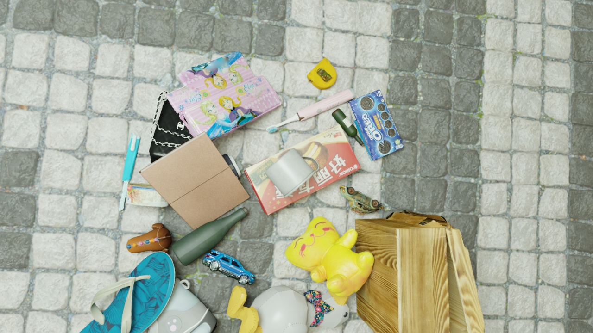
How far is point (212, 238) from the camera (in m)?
0.885
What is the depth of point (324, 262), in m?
0.855
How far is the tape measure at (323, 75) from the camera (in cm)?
98.2
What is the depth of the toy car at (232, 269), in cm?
91.3
